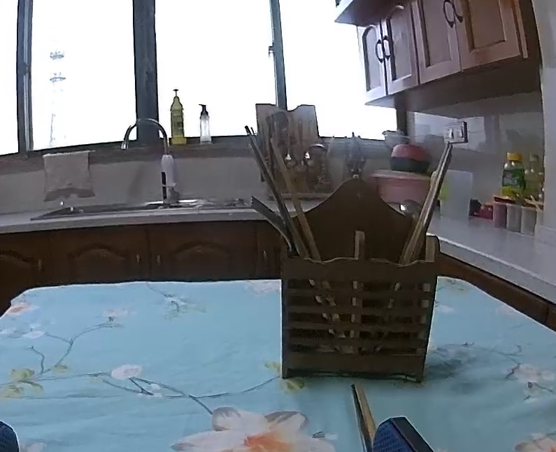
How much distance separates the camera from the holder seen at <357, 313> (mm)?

382

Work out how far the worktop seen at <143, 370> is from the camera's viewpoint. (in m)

0.391

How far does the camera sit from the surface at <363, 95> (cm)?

206.8

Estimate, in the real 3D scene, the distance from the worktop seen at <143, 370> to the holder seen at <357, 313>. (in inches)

8.4

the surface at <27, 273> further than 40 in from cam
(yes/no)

yes

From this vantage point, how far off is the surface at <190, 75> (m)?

2.041

